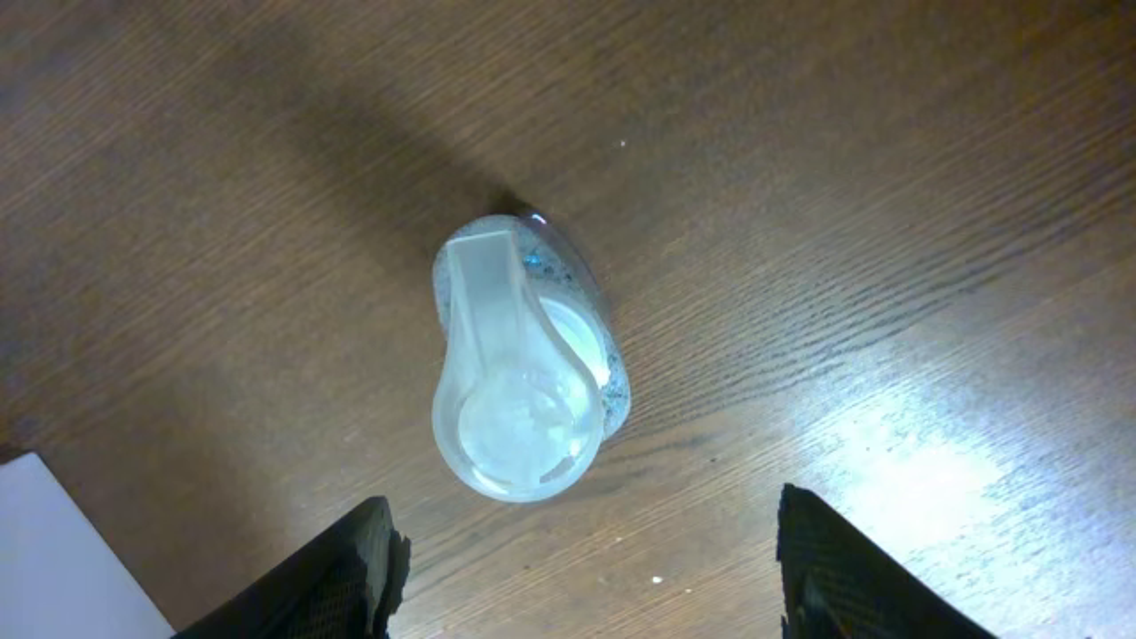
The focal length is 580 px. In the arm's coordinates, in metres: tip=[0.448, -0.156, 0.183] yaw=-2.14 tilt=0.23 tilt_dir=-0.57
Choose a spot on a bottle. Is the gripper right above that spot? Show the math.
Bottle: at (535, 391)
Going straight down, the gripper lands at: (562, 464)
Gap right in the picture: about -0.005 m
Gap up in the picture: about 0.016 m
Picture right, in the arm's axes = (cos(yaw), sin(yaw)) = (cos(-2.14), sin(-2.14)) = (-0.539, -0.842)
Picture up, in the arm's axes = (-sin(yaw), cos(yaw)) = (0.842, -0.539)
Move = gap right * picture right + gap up * picture up = -0.005 * (-0.539, -0.842) + 0.016 * (0.842, -0.539) = (0.016, -0.004) m
Target = tip + move = (0.448, -0.156) + (0.016, -0.004) = (0.464, -0.160) m
Length of the move = sqrt(0.016^2 + (-0.004)^2) = 0.016 m
Lined up (within 0.02 m)? 0.016 < 0.02, so yes
